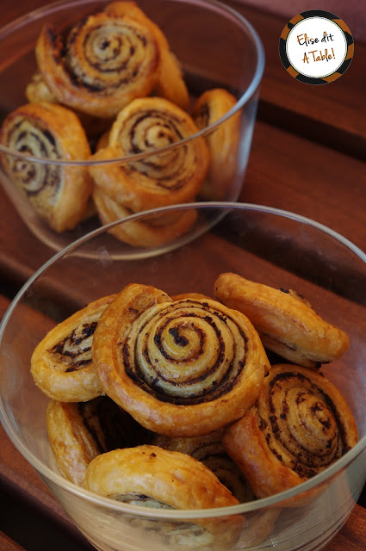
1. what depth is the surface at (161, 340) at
Maybe 30.4 cm.
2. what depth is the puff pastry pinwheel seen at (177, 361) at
Maybe 30.1 cm.
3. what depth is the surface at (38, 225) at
Maybe 44.6 cm.
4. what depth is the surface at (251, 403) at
Maybe 29.6 cm.
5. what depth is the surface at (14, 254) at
Maybe 44.5 cm.
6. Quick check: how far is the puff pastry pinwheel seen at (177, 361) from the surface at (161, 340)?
Around 0.8 cm, point to point.
